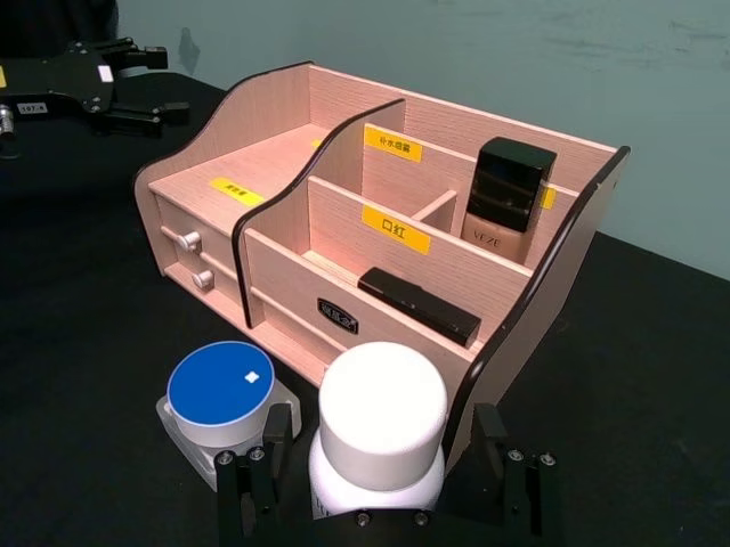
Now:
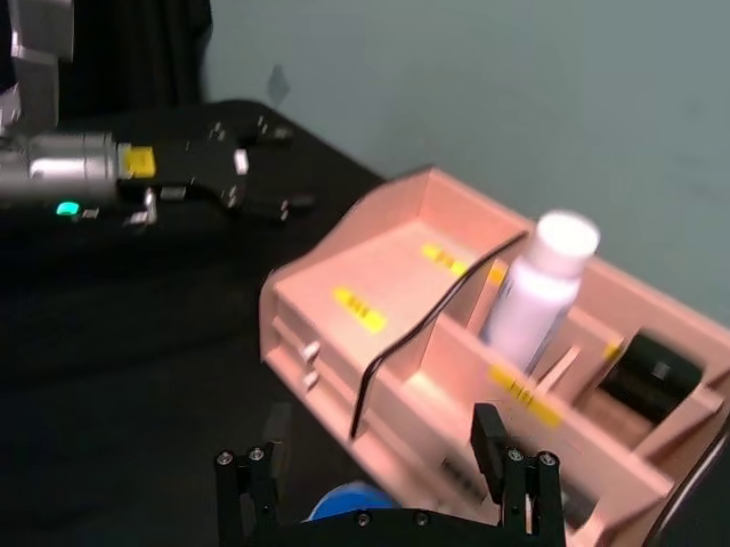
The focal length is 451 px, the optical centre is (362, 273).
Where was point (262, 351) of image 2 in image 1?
[160, 265]
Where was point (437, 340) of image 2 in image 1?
[314, 203]
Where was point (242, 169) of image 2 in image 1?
[107, 79]
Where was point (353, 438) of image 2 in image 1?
[250, 323]
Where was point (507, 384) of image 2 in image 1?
[379, 221]
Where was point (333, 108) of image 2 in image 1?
[242, 60]
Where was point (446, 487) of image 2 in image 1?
[331, 334]
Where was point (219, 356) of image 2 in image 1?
[117, 277]
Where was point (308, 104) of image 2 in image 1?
[219, 62]
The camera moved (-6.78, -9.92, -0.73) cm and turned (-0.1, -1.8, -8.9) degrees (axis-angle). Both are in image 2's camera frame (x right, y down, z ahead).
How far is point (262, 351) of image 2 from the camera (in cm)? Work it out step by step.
In image 1: (160, 265)
Lens distortion: small
Corrected for the turn = (160, 265) rotated by (0.1, 1.8, 8.9) degrees = (180, 235)
Disparity in y = 235 − 351 = -116 px
Pixels from centre = 235 − 273 = -38 px
Depth = (focal length × move down − pixels from centre × move ahead) ÷ disparity = (451 × (-9.92) − (-38) × (-0.73)) ÷ (-116) = (-4473.92 − 27.74) ÷ (-116) = -4501.66 ÷ (-116) = 38.8 cm
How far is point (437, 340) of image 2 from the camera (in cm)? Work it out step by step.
In image 1: (314, 203)
Lens distortion: small
Corrected for the turn = (314, 203) rotated by (0.1, 1.8, 8.9) degrees = (340, 197)
Disparity in y = 197 − 340 = -143 px
Pixels from centre = 197 − 273 = -76 px
Depth = (focal length × move down − pixels from centre × move ahead) ÷ disparity = (451 × (-9.92) − (-76) × (-0.73)) ÷ (-143) = (-4473.92 − 55.48) ÷ (-143) = -4529.4 ÷ (-143) = 31.7 cm
